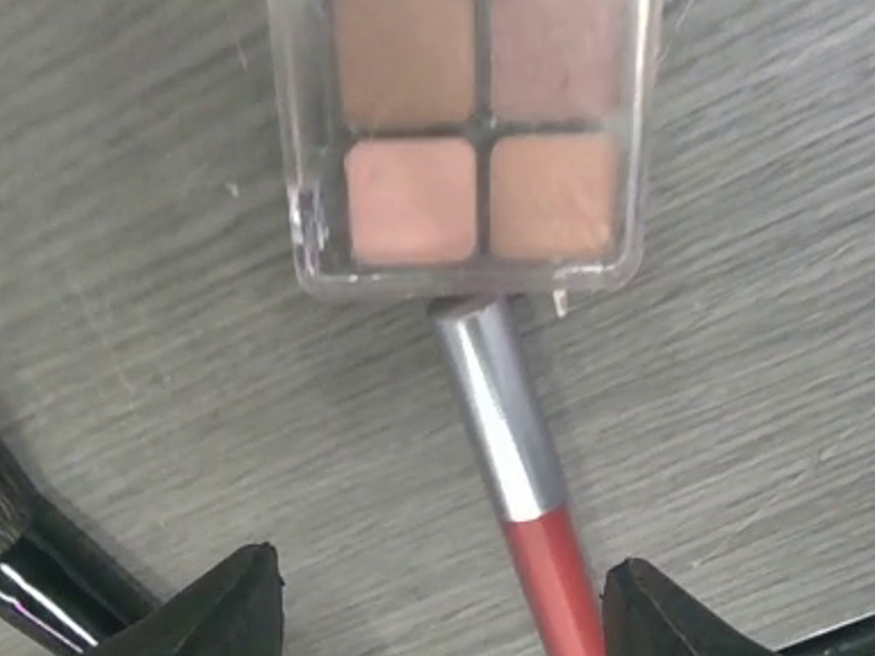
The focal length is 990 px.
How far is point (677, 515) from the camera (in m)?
0.189
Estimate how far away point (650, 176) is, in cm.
15.3
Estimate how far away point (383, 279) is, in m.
0.153
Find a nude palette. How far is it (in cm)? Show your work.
Position in the image: (461, 10)
Edges: (279, 100), (645, 100)
Size in pixels = 645 - 279 = 366 px
Physical size ~ 5.2 cm
Depth = focal length * physical size / size in pixels = 990 * 5.2 / 366 = 14.1 cm
